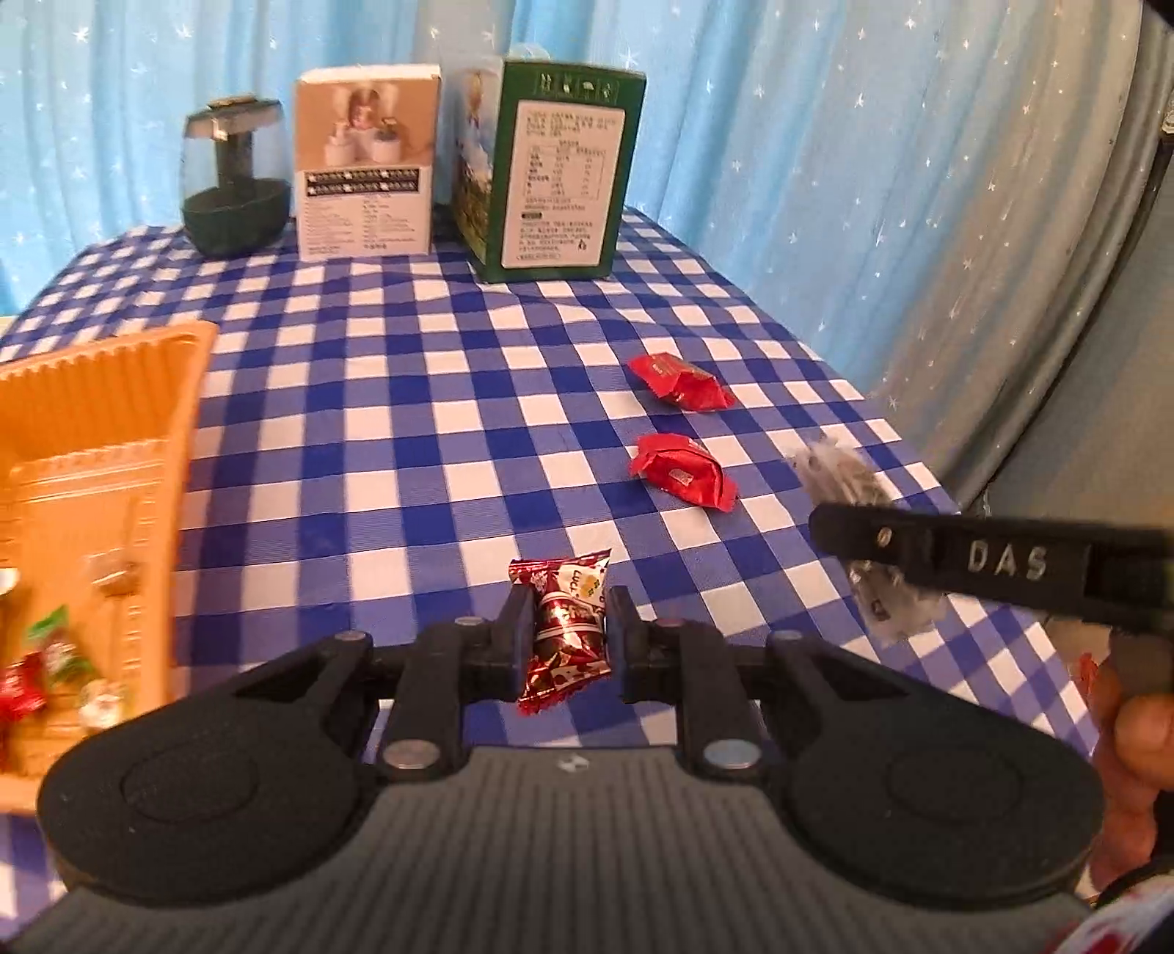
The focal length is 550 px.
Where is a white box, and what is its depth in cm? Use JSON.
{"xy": [364, 169], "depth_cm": 42.8}
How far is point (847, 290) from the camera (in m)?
0.843
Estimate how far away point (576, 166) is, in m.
0.416
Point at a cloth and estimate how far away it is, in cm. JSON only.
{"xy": [575, 410], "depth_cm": 36.1}
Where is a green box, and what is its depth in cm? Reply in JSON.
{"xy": [551, 169], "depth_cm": 41.1}
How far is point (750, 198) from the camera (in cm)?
75.4
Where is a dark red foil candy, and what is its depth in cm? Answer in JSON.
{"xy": [563, 624], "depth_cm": 13.7}
